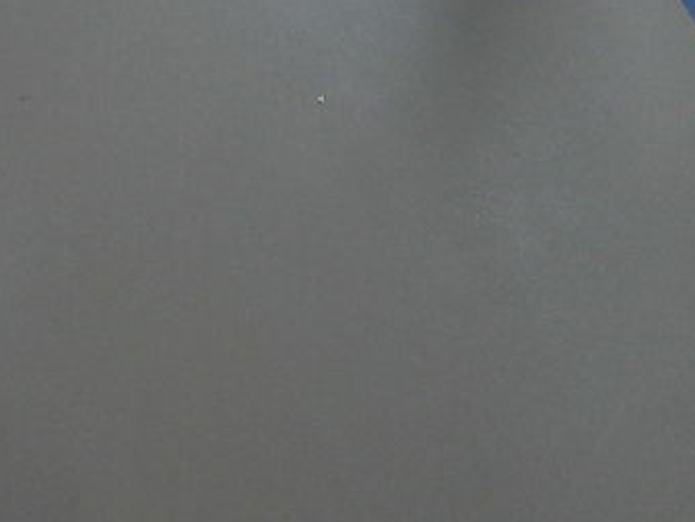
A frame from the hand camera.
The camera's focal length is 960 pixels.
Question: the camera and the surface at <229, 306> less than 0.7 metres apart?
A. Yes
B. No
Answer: A

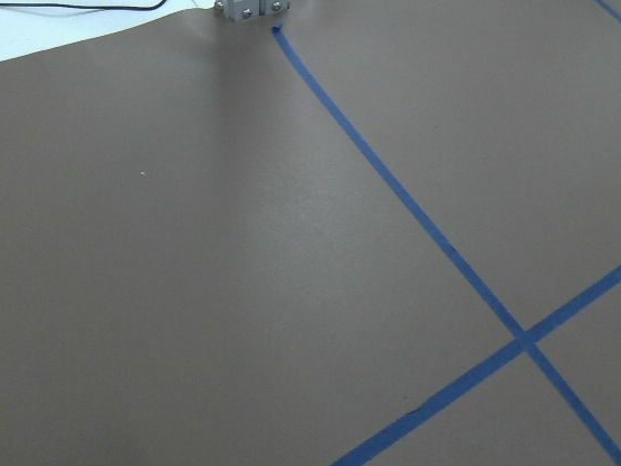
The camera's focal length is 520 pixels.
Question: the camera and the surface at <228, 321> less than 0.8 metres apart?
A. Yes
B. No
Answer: A

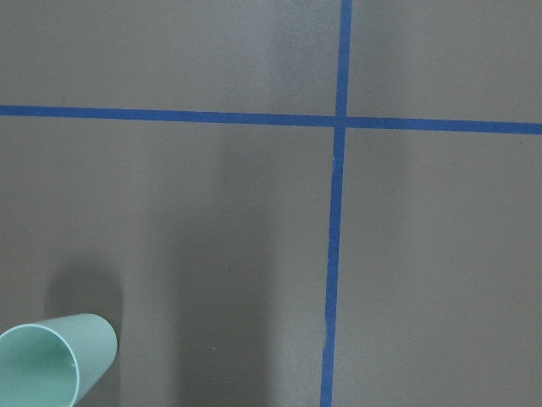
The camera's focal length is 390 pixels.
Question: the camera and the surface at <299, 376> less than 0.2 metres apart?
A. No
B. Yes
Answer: A

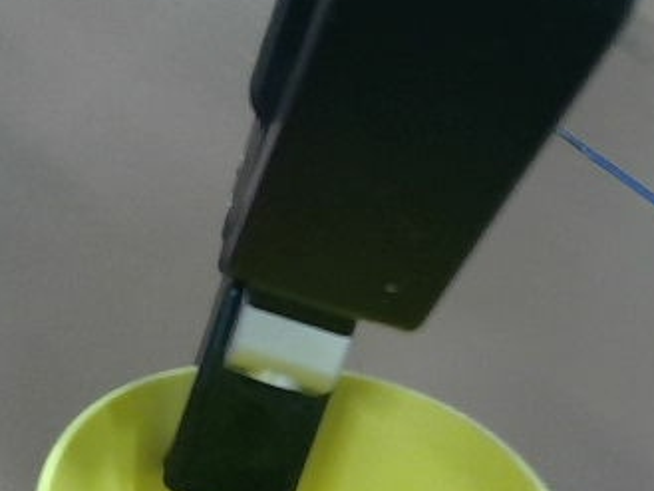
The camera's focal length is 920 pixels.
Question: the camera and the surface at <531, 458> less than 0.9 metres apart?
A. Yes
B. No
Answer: A

